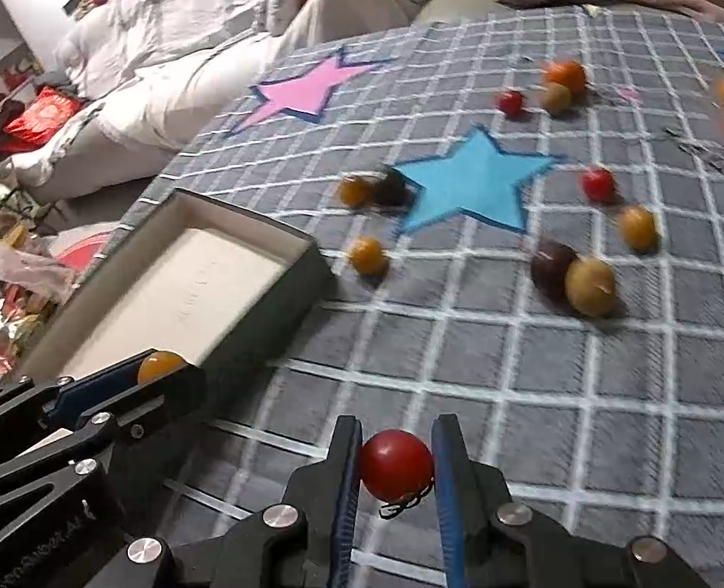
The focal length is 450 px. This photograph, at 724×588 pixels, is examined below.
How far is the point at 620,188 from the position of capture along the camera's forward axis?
24.3 centimetres

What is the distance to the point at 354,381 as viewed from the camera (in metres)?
0.22

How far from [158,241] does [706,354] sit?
41.6 cm

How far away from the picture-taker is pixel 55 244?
2191 millimetres

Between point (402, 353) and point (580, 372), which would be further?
point (402, 353)

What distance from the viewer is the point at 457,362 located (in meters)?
0.21

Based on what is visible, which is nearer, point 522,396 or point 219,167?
point 522,396

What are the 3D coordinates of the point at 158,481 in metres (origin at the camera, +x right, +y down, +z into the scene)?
(-0.119, 0.106, 0.224)

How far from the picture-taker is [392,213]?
0.980 feet

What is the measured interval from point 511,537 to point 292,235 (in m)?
0.23

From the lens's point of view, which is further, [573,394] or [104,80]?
[104,80]

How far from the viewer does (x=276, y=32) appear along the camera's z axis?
3.679 feet

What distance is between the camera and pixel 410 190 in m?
0.31

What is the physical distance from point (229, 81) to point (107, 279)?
101.4 centimetres

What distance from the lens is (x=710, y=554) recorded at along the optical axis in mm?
110

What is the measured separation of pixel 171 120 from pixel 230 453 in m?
1.42

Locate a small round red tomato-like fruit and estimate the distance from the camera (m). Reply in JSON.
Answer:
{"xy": [396, 464], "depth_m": 0.104}

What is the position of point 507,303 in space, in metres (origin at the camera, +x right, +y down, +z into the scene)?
(0.074, 0.004, 0.221)
